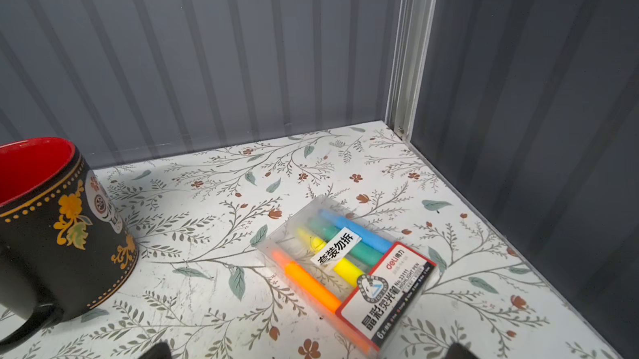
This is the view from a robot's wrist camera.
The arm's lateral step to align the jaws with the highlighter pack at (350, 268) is 3.8 cm right.
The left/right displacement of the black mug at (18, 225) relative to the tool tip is 19.2 cm left.
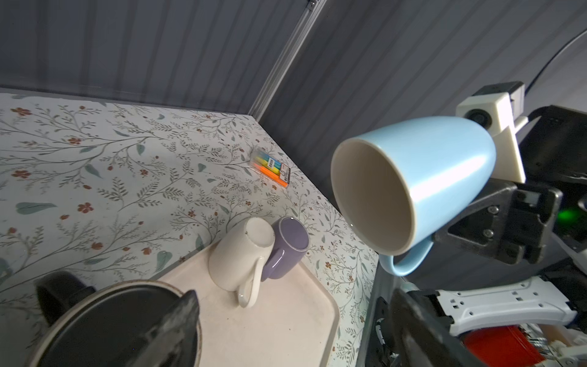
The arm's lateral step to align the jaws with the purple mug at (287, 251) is 0.7 cm left.
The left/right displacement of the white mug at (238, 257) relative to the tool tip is 7.8 cm left.
